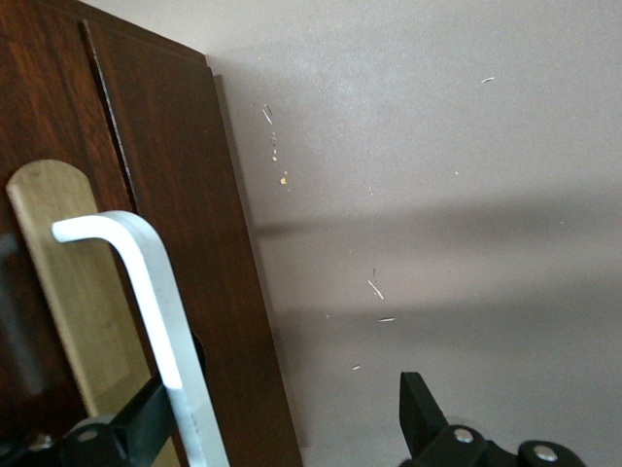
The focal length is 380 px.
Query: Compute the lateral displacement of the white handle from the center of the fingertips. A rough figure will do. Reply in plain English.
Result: My estimate is 5 centimetres left.
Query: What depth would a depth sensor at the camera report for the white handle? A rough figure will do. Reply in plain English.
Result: About 12 centimetres.
